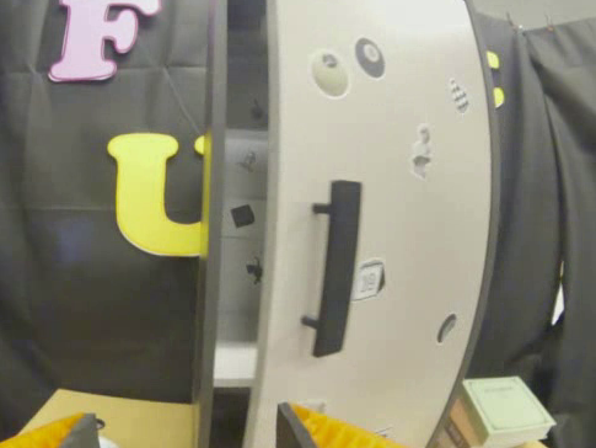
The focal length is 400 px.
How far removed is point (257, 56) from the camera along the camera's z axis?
840 millimetres

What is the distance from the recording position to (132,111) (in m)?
0.993

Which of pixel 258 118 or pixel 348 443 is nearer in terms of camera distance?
pixel 348 443

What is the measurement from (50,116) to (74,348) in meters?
0.806

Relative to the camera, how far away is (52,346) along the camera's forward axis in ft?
3.154

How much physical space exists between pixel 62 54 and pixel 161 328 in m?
0.998

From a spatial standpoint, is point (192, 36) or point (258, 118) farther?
point (192, 36)

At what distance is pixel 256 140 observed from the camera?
2.810ft

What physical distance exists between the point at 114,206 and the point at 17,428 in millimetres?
1003

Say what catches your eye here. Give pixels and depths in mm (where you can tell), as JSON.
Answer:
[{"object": "black handle", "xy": [334, 267]}, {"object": "green cover", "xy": [497, 409]}, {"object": "dark cabinet", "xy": [211, 236], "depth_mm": 503}]

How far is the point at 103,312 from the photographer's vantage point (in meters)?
0.994

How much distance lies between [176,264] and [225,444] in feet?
1.843

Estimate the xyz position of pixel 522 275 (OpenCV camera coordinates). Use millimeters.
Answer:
(944, 228, 1414)

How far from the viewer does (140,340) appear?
3.382ft

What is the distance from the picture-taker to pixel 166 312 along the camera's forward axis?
3.409 feet

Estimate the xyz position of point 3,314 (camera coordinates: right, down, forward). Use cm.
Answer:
(-86.8, 32.7, 90.7)

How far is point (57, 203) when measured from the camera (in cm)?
93.9

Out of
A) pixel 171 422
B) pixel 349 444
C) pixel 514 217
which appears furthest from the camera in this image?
pixel 514 217
